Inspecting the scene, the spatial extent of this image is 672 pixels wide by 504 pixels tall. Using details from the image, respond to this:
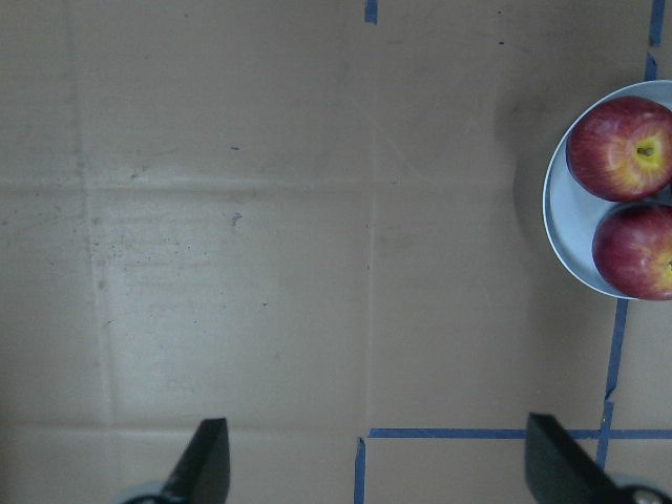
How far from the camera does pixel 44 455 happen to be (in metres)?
0.474

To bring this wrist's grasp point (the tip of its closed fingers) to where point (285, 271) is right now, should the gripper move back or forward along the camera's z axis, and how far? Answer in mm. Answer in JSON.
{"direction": "forward", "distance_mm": 277}

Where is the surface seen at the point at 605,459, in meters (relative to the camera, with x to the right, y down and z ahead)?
(0.257, 0.206, 0.472)

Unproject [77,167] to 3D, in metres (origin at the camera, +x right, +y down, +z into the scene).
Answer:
(-0.230, -0.071, 0.420)

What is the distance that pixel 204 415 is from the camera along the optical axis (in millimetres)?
464

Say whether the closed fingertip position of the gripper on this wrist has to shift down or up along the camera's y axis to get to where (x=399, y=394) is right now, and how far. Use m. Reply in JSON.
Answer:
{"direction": "down", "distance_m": 0.078}

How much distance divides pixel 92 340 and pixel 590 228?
458mm

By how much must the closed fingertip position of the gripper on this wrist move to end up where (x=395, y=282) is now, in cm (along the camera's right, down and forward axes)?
(3.7, -2.9, 27.9)

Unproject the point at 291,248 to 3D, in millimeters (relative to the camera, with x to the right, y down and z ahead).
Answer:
(-46, 0, 433)

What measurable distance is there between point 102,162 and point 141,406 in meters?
0.231

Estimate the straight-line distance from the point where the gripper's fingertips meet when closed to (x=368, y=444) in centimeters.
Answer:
33.6

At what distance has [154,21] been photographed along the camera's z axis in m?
0.398

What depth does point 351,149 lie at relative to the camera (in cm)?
41.6

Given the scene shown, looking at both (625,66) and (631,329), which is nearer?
(625,66)

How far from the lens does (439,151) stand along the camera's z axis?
1.365 feet

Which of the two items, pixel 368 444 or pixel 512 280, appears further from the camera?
pixel 368 444

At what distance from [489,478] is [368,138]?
0.348 m

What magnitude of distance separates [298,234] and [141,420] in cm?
23.9

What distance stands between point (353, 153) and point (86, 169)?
23.2 centimetres

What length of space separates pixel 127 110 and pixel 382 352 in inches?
12.16

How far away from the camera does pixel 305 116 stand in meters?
0.411

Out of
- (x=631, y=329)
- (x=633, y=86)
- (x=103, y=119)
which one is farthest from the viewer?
(x=631, y=329)

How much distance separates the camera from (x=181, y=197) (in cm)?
42.5

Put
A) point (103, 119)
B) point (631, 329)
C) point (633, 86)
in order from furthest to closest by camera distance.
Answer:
point (631, 329) → point (103, 119) → point (633, 86)

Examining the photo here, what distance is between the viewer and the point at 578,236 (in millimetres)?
418

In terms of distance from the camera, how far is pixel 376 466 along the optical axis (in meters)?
0.474

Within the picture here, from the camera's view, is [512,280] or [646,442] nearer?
[512,280]
